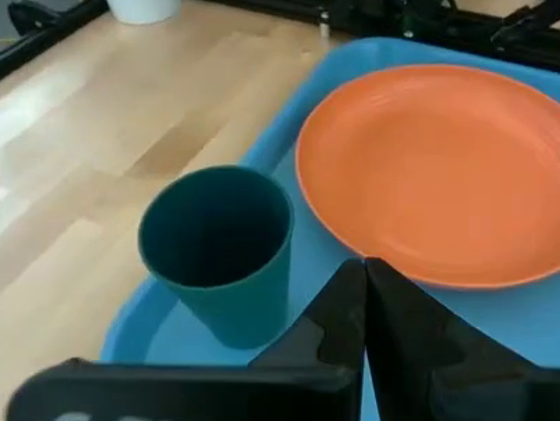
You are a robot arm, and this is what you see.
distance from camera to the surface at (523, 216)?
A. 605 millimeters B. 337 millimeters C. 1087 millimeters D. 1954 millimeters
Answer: B.
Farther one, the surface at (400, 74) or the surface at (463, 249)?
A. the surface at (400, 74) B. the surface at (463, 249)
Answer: A.
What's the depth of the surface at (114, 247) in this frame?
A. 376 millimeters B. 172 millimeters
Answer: A.
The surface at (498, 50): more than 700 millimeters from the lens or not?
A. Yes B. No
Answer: B.
